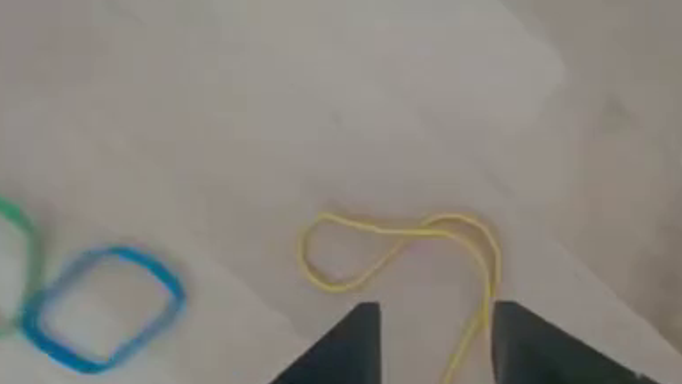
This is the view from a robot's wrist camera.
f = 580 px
Estimate the distance from the camera to the point at (526,171). Use cm. Spell it out.
Twenty centimetres.

What's the z-distance of the point at (531,143) from the camera? Use cm. Spell it out.
Twenty centimetres.

What distance separates the point at (563,104) from the camera? Use cm. Spell it out.
Twenty centimetres.

what is distance of the point at (6,29) to the camera
Use cm. Spell it out.
Twenty-three centimetres.

From the camera, how far is the point at (111,25)? Use cm. Spell it out.
Twenty-three centimetres.

